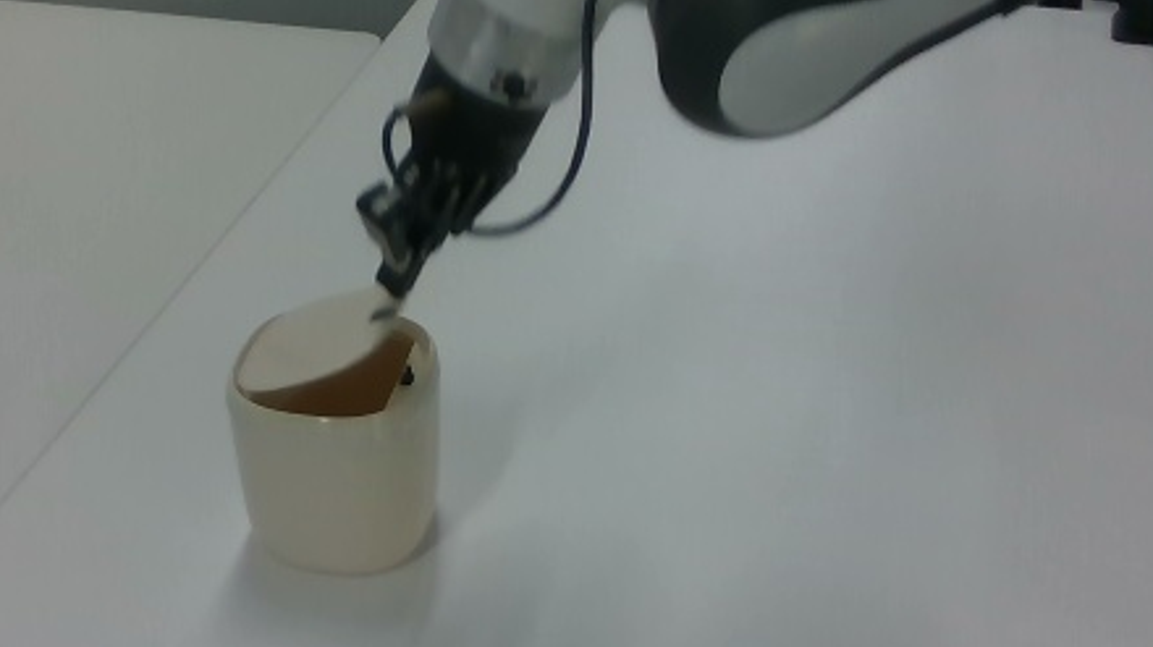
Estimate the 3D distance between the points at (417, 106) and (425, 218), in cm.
7.9
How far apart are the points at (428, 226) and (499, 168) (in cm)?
6.6
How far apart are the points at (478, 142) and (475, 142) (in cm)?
0.1
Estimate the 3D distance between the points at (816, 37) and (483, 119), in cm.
19.5
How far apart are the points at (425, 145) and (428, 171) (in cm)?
1.6
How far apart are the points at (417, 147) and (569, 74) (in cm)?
9.6
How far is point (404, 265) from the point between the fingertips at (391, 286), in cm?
3.1
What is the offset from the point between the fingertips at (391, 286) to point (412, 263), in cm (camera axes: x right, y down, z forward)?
1.2, -1.2, -3.0
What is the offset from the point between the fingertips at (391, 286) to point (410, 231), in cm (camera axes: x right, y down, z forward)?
1.0, -3.1, -3.6
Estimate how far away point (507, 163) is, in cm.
89.5
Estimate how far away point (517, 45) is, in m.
0.823
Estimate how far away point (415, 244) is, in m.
0.957
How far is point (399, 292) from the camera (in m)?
0.993
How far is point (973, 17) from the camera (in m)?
0.749
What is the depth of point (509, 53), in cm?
82.7
